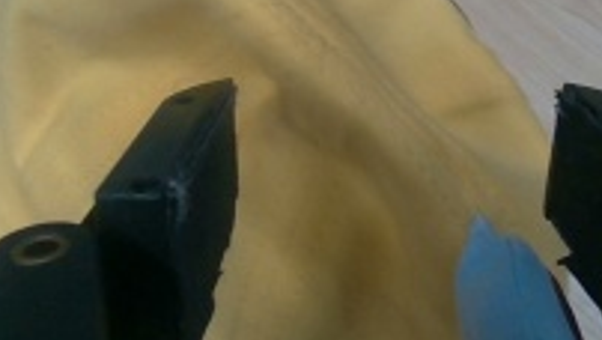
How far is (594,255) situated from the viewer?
8.7cm

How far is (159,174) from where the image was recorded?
0.245 ft

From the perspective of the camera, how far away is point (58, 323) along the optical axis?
0.200 feet

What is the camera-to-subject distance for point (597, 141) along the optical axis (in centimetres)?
8.5

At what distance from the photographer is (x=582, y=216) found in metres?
0.090

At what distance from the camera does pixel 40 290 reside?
6.5 centimetres
